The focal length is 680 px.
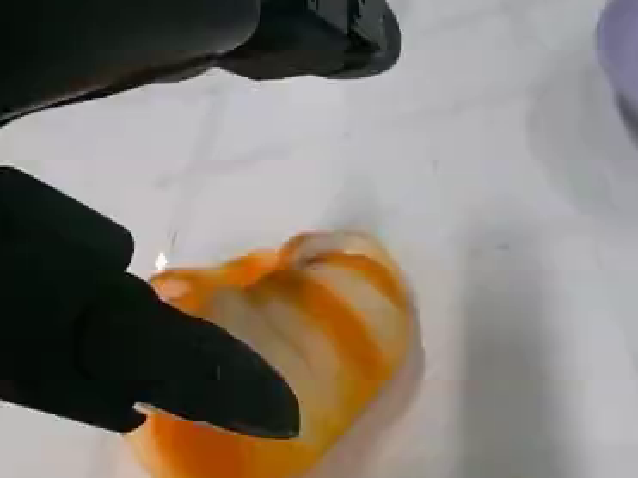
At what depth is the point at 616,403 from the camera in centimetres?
19.7

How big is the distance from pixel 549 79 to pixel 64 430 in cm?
26.1

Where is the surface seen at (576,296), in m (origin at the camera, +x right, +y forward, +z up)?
(0.084, 0.227, -0.019)

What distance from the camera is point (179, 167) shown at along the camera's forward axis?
372 millimetres

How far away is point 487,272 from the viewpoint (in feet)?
0.810

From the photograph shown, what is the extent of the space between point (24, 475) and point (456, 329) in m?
0.165

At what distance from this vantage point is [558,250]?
0.801 ft

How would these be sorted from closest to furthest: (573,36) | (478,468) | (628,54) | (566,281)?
(478,468) → (566,281) → (628,54) → (573,36)

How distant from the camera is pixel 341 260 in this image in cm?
21.9

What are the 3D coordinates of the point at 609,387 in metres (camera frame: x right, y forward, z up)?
(0.083, 0.201, -0.043)

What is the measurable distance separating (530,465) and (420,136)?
171 millimetres

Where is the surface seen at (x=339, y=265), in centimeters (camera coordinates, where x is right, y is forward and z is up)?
(0.6, 21.7, -0.8)

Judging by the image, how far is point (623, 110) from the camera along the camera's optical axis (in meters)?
0.288

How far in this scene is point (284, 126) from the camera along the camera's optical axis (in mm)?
369

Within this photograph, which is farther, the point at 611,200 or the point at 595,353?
the point at 611,200

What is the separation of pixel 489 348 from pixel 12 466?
0.179 metres

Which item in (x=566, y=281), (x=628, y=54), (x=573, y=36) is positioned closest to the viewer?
(x=566, y=281)

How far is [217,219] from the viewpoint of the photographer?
32.5 cm

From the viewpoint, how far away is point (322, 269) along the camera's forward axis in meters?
0.213

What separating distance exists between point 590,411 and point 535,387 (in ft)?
0.055

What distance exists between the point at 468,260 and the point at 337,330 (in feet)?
0.241
